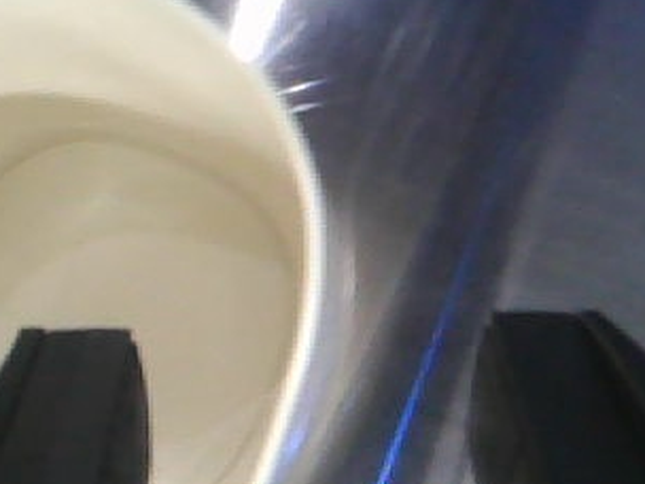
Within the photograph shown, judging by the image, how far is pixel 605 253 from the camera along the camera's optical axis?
0.263m

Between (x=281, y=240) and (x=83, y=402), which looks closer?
(x=83, y=402)

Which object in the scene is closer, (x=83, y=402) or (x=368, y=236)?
(x=83, y=402)

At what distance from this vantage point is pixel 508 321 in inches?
4.25

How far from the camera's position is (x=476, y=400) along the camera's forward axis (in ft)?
0.380

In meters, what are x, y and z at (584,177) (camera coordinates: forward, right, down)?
(0.265, 0.065, -0.016)

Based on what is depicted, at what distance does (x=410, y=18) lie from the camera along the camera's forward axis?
0.273m

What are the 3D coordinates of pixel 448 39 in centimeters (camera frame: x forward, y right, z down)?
(27.2, 3.3, -5.3)

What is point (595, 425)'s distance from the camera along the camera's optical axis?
0.314 feet

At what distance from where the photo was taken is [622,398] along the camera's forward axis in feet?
0.319

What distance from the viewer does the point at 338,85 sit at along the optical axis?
273 millimetres

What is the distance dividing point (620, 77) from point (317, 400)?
0.111 metres

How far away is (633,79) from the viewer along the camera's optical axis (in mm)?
266

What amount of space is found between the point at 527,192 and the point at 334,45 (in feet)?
0.206

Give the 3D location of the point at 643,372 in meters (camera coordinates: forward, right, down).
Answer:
(0.100, 0.029, 0.012)

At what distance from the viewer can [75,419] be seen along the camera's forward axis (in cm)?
9.6

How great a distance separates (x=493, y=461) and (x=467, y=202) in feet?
0.539

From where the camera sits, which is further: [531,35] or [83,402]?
[531,35]

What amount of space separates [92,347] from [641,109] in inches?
7.67

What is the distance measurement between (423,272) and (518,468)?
0.171 meters
